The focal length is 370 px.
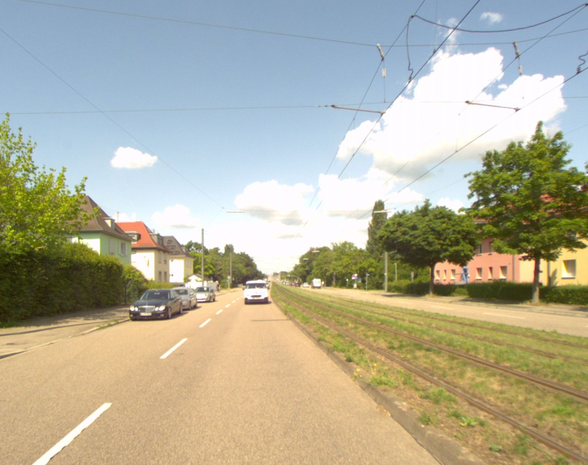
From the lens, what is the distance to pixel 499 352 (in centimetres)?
872

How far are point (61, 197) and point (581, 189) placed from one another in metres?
29.3

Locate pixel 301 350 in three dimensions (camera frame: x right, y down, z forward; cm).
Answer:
(13, 293, 897)

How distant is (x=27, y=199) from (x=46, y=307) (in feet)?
18.0

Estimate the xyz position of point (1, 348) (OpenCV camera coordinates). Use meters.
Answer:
(-8.30, 3.23, 9.18)

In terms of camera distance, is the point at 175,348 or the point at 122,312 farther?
the point at 122,312

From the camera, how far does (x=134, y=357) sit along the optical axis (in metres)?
8.00

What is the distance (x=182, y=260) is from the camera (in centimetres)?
7203

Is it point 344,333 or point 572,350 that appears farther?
point 344,333

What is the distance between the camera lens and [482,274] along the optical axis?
48.0m

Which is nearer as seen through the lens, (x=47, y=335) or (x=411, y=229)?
(x=47, y=335)

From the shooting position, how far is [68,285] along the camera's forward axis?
17.6 meters

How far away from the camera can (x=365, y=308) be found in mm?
22625

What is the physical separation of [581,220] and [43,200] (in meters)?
30.7

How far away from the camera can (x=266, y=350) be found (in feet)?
29.6

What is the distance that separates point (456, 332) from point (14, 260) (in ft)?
54.5

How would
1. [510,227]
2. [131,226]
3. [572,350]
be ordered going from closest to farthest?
[572,350] → [510,227] → [131,226]

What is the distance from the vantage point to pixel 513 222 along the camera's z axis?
2706cm

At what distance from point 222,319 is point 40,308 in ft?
27.0

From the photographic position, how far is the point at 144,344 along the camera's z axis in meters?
9.83

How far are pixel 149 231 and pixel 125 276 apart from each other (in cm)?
2930

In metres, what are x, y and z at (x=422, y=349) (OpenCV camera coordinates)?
(2.99, 2.82, 9.06)

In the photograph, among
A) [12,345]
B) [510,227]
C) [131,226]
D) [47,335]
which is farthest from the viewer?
[131,226]
